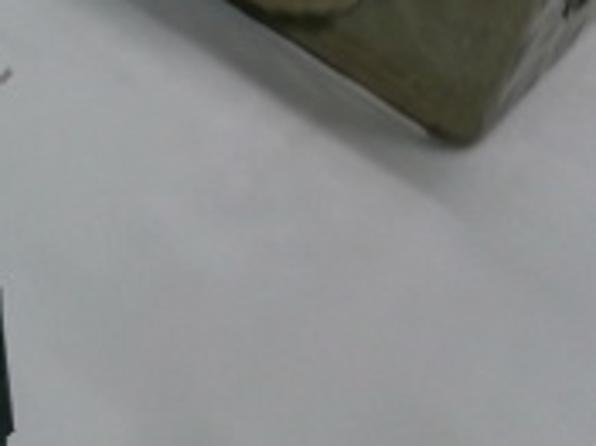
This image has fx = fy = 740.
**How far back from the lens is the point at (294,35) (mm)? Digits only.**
247

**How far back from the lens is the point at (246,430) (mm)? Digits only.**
182

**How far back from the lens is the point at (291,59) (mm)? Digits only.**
249

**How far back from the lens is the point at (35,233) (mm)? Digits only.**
208

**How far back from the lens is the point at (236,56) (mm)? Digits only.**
248

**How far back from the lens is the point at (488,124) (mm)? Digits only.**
227

